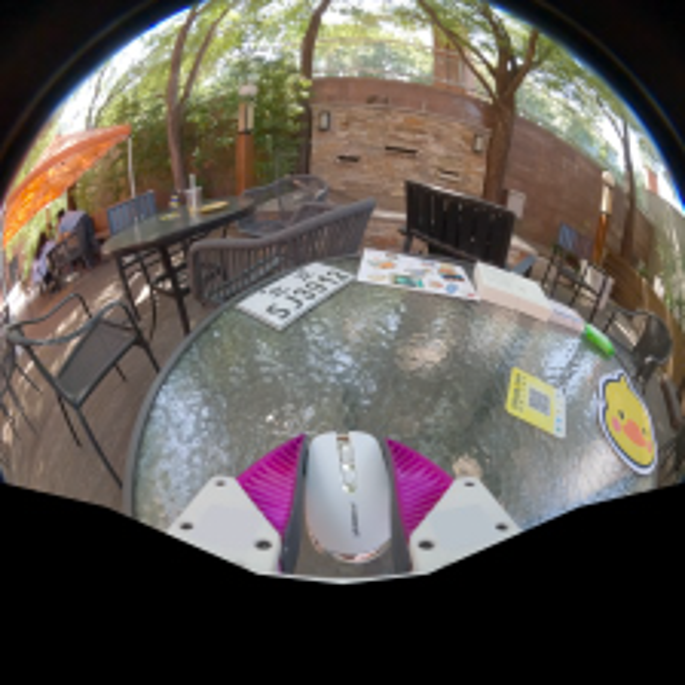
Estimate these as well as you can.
* **pixel <163, 301>/pixel <212, 472> closer to camera:** Pixel <212, 472>
* **nearest to cam (pixel <512, 295>|pixel <209, 194>):** Pixel <512, 295>
* **greater camera distance (pixel <555, 252>, pixel <420, 212>):** Pixel <555, 252>
* **camera depth of pixel <331, 270>:** 43.2 cm
* **3D distance between pixel <555, 252> and pixel <331, 270>:** 272.7 cm
